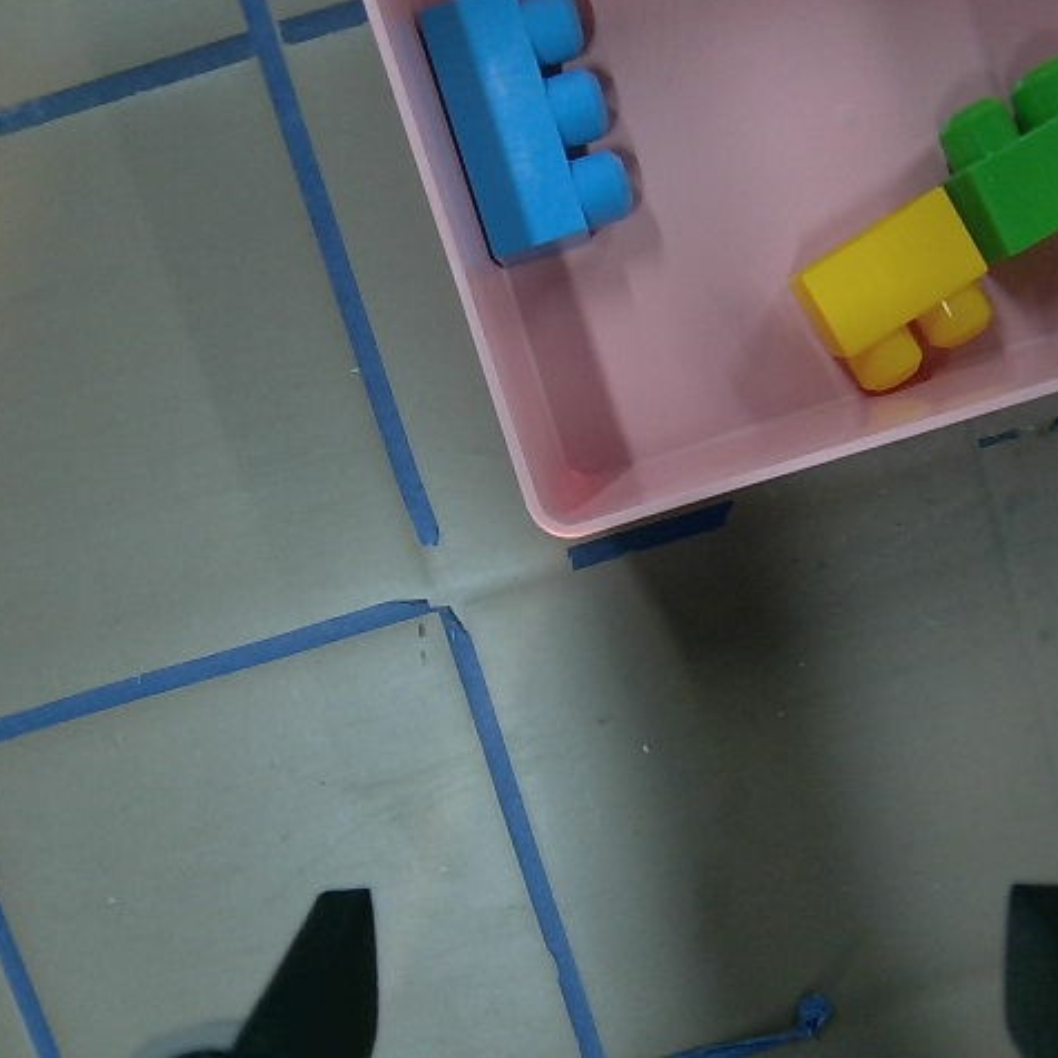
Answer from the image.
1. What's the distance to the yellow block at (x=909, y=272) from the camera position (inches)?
About 15.7 inches.
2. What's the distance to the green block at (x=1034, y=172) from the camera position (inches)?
About 15.5 inches.
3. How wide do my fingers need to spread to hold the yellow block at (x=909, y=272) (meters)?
About 0.066 meters.
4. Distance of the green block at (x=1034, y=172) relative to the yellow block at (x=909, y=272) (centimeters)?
About 5.9 centimeters.
